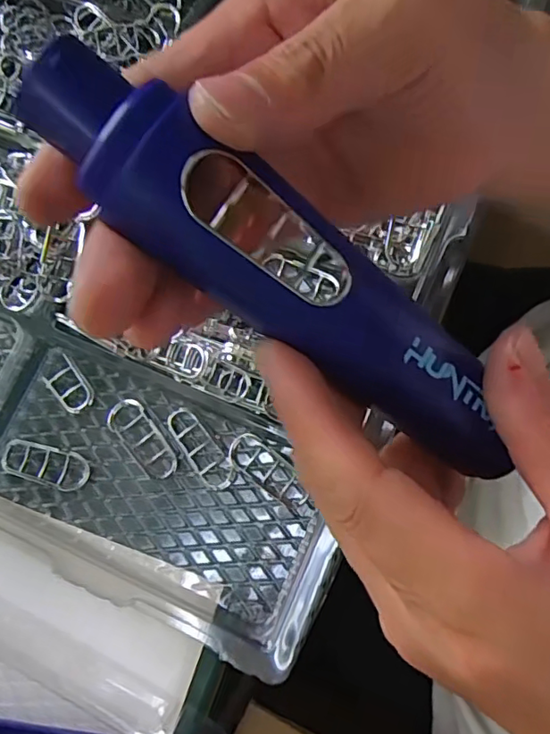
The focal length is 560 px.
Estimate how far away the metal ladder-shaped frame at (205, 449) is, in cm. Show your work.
Endpoints: (172, 412), (229, 487)
Actual size: about 5.5 cm
Apparent size = sqrt((229 - 172)^2 + (487 - 412)^2) = 94 px
Distance from the camera = focal length * actual size / apparent size = 560 * 5.5 / 94 = 32.8 cm
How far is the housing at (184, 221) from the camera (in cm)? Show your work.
Endpoints: (25, 68), (514, 470)
Actual size: about 17.2 cm
Apparent size = sqrt((514 - 25)^2 + (470 - 68)^2) = 633 px
Distance from the camera = focal length * actual size / apparent size = 560 * 17.2 / 633 = 15.2 cm
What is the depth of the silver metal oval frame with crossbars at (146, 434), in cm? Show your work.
Endpoints: (115, 404), (171, 476)
Actual size: about 5.4 cm
Apparent size = sqrt((171 - 115)^2 + (476 - 404)^2) = 91 px
Distance from the camera = focal length * actual size / apparent size = 560 * 5.4 / 91 = 33.2 cm
